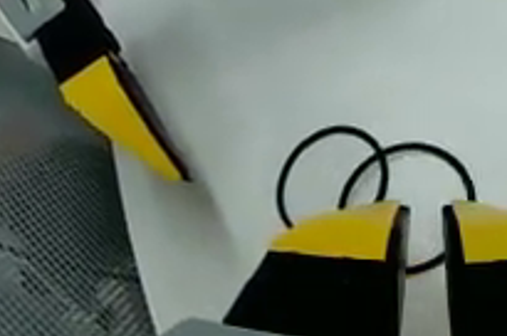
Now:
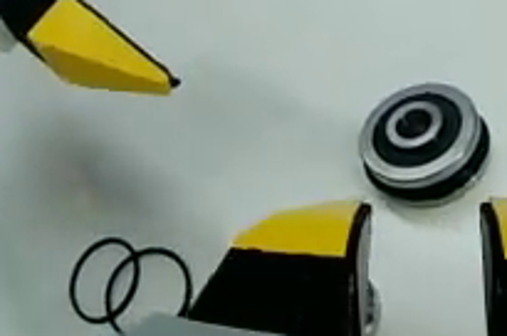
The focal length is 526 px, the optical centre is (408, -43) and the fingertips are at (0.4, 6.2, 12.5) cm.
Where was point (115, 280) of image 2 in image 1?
[355, 181]
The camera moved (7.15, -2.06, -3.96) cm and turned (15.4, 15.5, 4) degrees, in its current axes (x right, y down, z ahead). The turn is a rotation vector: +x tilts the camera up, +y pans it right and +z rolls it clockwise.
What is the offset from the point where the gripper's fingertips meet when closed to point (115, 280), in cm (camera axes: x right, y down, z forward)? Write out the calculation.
Same point in image 1: (355, 181)
Lens distortion: too large to triangulate
Depth ≈ 16.3 cm
Right of the camera ≈ -12.3 cm
Down from the camera ≈ 13.5 cm
Offset = (right, down, depth) − fingertips = (-12.3, 13.5, 16.3) − (0.4, 6.2, 12.5) = (-12.7, 7.3, 3.8) cm
Between the fingers? no
